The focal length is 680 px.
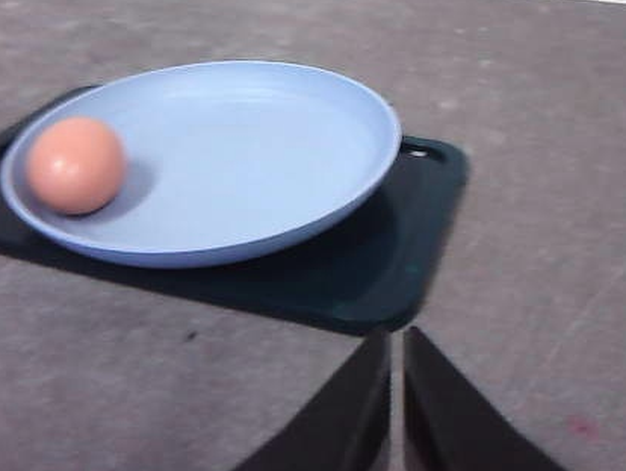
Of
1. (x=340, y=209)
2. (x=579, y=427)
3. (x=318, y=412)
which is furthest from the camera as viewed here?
(x=340, y=209)

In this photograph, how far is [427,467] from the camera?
8.9cm

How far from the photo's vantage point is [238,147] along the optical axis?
40.6 centimetres

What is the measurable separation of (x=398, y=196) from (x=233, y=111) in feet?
0.423

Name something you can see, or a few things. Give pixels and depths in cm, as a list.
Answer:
- egg (76, 164): 33.6 cm
- plate (277, 146): 40.3 cm

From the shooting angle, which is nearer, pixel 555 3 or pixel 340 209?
pixel 340 209

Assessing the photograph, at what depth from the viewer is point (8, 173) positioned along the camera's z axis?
1.138ft

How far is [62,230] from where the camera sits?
339 millimetres

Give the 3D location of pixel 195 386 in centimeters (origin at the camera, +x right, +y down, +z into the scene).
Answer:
(-4.4, 5.8, 27.8)

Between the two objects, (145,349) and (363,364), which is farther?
(145,349)

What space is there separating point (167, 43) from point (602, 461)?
0.457 m

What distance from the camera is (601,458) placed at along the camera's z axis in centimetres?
24.2

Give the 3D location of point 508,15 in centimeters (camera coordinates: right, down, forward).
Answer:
(18.4, -20.7, 61.8)

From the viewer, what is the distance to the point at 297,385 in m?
0.275

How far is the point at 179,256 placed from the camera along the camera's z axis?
296 mm

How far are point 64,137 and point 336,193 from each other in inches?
5.28

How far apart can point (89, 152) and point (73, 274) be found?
5.8cm

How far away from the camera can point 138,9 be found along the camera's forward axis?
0.630m
